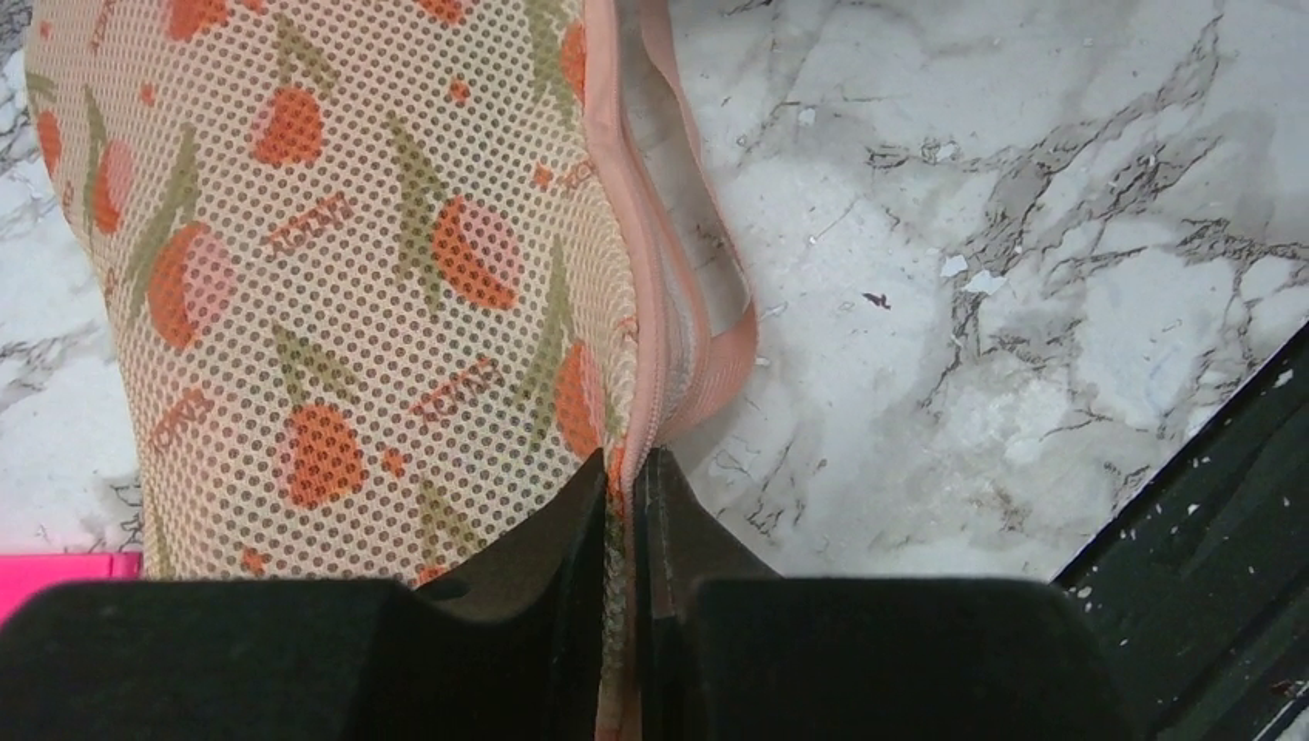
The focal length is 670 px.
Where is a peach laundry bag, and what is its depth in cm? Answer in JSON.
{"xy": [366, 212], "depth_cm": 16.0}
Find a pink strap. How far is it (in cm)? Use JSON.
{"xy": [729, 363], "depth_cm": 19.2}
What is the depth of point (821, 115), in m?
0.217
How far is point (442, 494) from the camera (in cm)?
14.9
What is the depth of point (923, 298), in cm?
20.6
